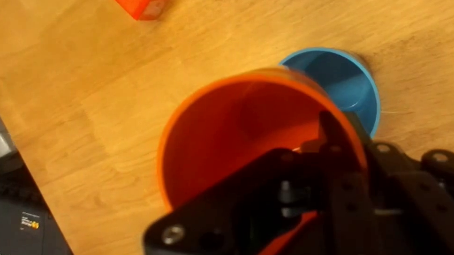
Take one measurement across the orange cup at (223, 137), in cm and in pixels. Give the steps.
Actual span ≈ 7.5 cm
Edge pixels: (158, 151), (342, 114)
Span in pixels = √((342 − 158)² + (151 − 114)²) = 188 px
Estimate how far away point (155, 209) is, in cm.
40.6
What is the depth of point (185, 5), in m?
0.331
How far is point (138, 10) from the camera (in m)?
0.316
